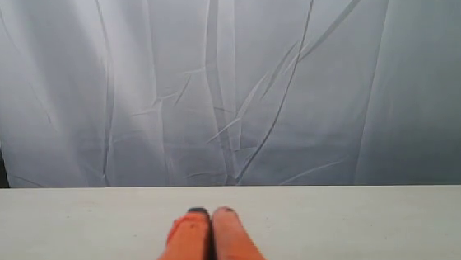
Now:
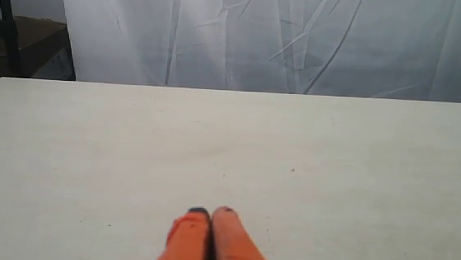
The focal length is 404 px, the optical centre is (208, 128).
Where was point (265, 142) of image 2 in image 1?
hidden
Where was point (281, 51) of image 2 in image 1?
[217, 135]
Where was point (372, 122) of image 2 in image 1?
[304, 220]
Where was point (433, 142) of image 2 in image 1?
[359, 242]
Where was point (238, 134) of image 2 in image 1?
hidden
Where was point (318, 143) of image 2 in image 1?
hidden
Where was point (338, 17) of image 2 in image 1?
[268, 104]
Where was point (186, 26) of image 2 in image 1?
[121, 117]
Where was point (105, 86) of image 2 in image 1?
[37, 192]
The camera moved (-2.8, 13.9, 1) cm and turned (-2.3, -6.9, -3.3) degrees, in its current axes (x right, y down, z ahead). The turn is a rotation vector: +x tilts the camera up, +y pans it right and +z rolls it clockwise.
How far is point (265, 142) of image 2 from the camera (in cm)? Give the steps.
In image 1: hidden, so can't triangulate
Estimated depth ≈ 55.5 cm
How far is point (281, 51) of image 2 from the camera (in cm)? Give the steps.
In image 1: (217, 135)
Lens distortion: small
Corrected for the turn = (217, 135) rotated by (2.3, 6.9, 3.3) degrees = (266, 121)
Disparity in y = 121 - 51 = 70 px
Pixels from centre = 121 - 128 = -7 px
Depth = (focal length * move down - pixels from centre * move ahead) / disparity = (404 * 13.9 - (-7) * 1) / 70 = (5615.6 - (-7)) / 70 = 5622.6 / 70 = 80.3 cm
